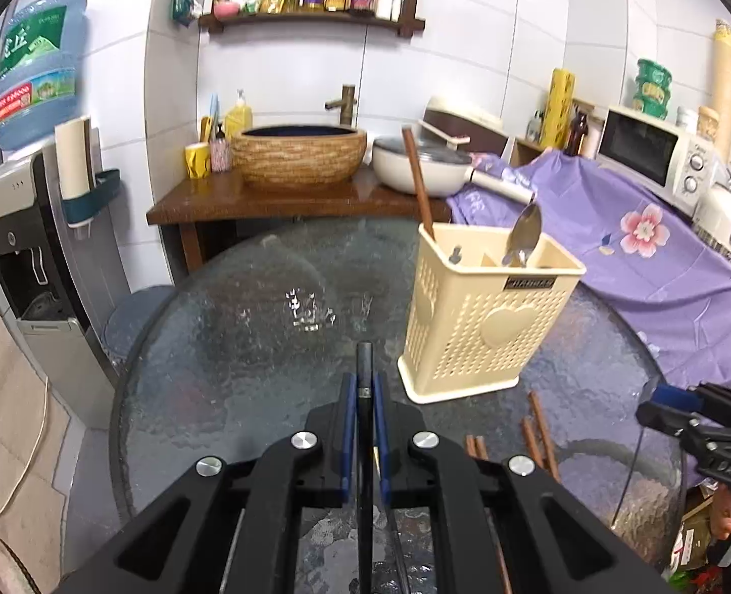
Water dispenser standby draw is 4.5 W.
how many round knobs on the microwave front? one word two
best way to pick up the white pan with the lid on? by its long handle, kept level
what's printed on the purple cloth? a pink flower
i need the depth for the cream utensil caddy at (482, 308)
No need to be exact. approx. 9 in
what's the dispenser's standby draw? 4.5 W
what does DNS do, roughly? turns domain names into IP addresses
